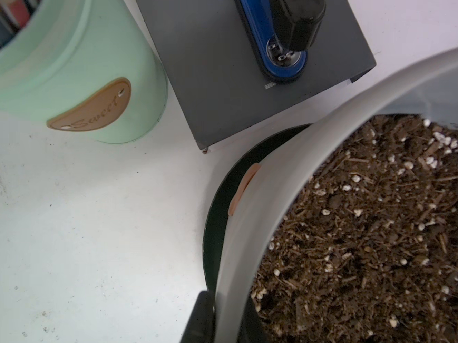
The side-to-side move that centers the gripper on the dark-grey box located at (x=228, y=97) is 0.1 in to the right.
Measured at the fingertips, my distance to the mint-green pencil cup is 4.9 in.
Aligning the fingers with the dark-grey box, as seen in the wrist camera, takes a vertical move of 2.0 in up.
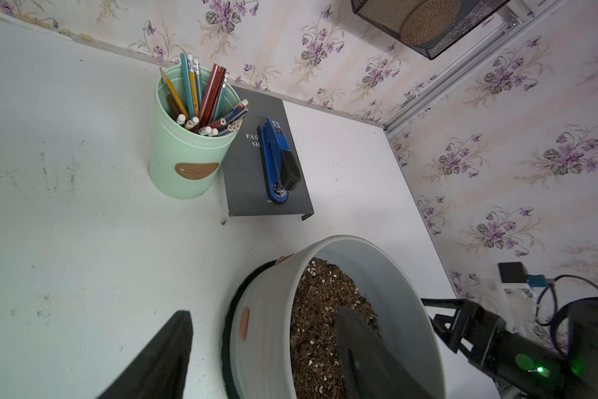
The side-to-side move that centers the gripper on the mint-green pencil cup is 3.8 in to the left.
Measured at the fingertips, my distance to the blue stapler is 12.7 in.
